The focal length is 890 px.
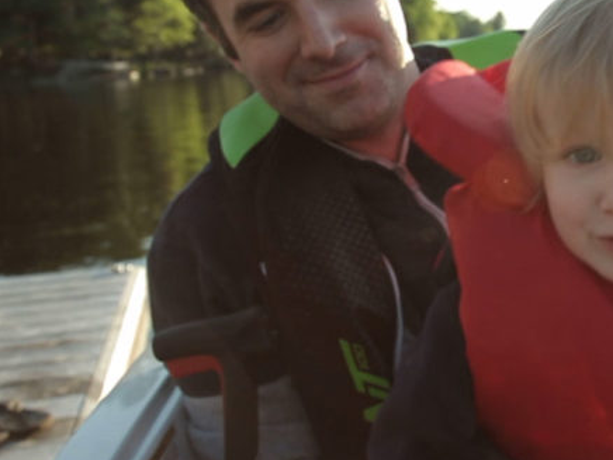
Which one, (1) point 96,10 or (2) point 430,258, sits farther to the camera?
(1) point 96,10

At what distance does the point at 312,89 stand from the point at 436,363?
713 millimetres

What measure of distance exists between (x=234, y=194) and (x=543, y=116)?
0.73 meters

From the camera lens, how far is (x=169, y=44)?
53.3m

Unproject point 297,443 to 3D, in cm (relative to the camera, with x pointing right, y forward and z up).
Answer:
(-1, 169, -40)

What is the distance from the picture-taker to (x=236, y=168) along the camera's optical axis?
1625 millimetres

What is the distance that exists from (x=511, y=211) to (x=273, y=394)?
2.34 ft

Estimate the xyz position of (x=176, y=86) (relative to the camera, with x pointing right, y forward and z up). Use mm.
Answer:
(-5675, 40990, 6430)

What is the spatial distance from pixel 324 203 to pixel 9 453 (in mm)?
2681

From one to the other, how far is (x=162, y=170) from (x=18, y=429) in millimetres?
13236

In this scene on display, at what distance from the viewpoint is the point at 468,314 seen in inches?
44.1

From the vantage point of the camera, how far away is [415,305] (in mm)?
1544

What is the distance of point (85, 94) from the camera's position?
37.6 meters

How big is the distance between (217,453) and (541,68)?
100cm

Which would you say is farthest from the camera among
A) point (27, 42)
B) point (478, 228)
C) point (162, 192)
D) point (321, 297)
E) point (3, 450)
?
point (27, 42)

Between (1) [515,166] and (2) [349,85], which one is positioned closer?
(1) [515,166]

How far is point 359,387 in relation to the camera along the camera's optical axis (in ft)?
5.06

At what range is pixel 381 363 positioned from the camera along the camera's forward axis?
5.05ft

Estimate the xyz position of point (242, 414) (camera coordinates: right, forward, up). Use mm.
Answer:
(-101, 1510, -303)

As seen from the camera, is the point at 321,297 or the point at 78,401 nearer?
the point at 321,297

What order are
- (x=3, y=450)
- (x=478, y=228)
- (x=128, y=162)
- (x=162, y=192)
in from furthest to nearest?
(x=128, y=162) > (x=162, y=192) > (x=3, y=450) > (x=478, y=228)

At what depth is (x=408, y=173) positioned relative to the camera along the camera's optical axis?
166 cm

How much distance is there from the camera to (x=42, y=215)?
46.3ft
